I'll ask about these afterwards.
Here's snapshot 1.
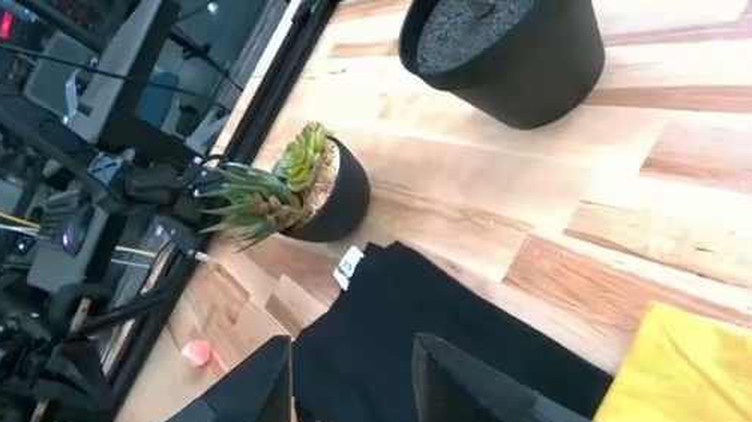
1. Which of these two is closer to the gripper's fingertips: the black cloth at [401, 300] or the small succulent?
The black cloth
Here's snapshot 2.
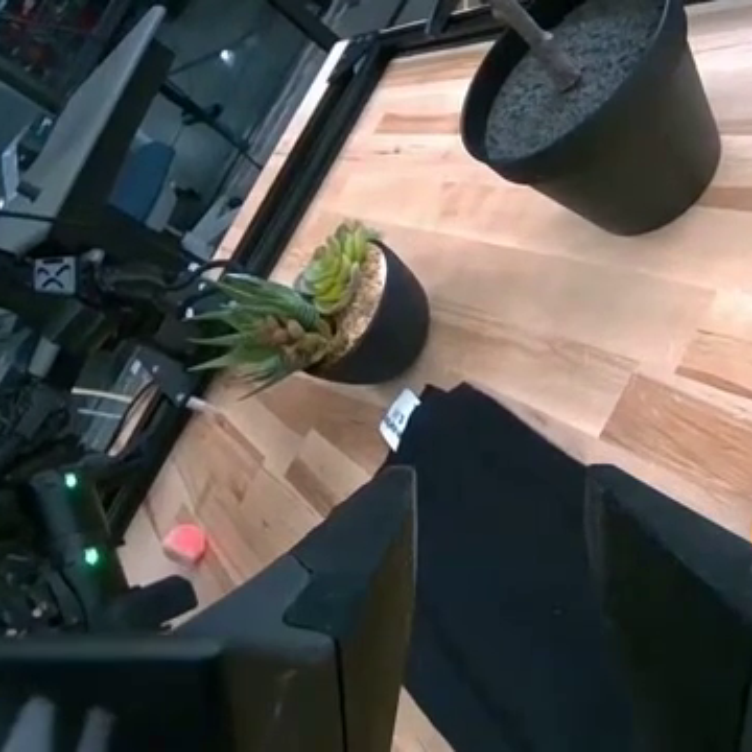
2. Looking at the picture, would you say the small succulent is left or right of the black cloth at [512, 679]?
Left
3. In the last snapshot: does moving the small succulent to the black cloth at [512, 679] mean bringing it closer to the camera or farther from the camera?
Closer
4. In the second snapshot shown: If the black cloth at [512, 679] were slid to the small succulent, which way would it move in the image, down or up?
Up
